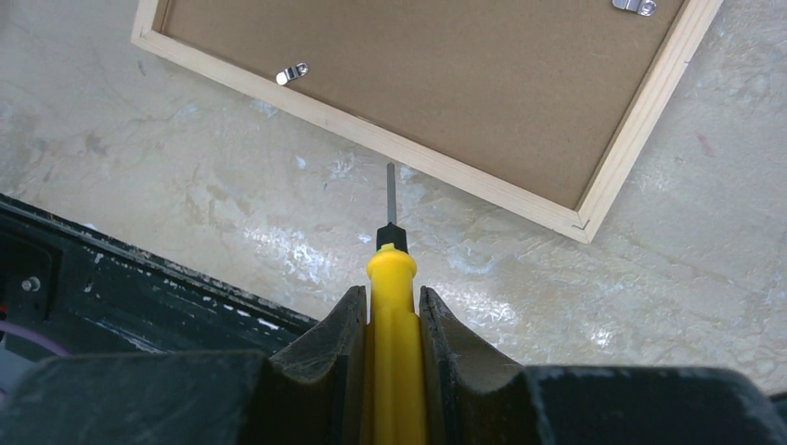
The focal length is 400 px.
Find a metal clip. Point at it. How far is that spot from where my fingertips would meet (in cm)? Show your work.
Where the fingertips would meet: at (395, 299), depth ~ 14.8 cm
Metal clip: at (296, 71), depth ~ 26.5 cm
Forward = object depth - fingertip depth = 26.5 - 14.8 = 11.7 cm
Right of the fingertips ~ -6.7 cm
Down from the fingertips ~ -13.0 cm
Distance = sqrt(forward**2 + right**2 + down**2) = sqrt(11.7**2 + (-6.7)**2 + (-13.0)**2) = 18.7 cm
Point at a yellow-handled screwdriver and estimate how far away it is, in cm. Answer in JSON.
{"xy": [394, 398], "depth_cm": 10.5}
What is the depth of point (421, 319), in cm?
11.9
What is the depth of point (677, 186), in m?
0.232
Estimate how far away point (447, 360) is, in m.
0.081
